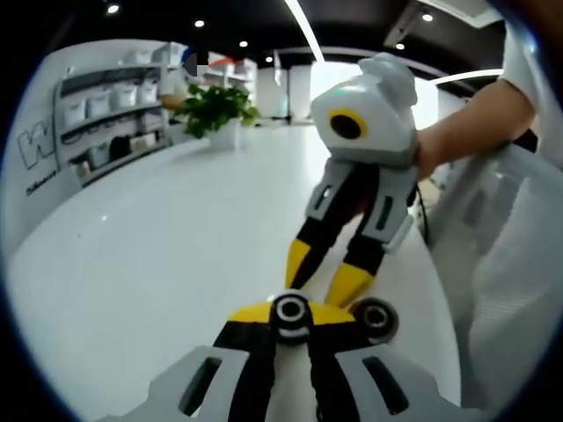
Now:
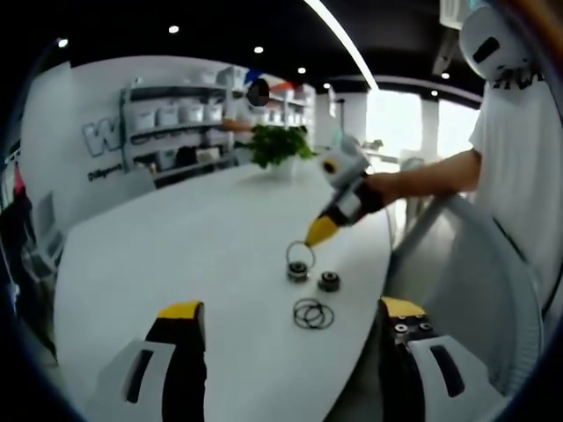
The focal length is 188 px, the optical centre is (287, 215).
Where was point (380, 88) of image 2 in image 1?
[326, 59]
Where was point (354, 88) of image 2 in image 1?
[298, 61]
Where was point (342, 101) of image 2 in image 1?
[288, 68]
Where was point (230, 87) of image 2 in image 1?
[165, 64]
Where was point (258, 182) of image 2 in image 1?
[196, 156]
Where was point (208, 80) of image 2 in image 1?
[142, 59]
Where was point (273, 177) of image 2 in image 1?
[212, 149]
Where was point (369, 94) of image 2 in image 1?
[314, 66]
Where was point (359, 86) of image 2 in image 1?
[304, 59]
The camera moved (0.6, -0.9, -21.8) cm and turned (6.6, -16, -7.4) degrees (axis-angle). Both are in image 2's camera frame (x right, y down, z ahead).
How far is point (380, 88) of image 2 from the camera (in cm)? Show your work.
Match in image 1: (326, 59)
Lens distortion: too large to triangulate
Depth ≈ 380.7 cm
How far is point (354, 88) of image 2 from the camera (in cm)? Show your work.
Match in image 1: (298, 61)
Lens distortion: too large to triangulate
Depth ≈ 418.7 cm
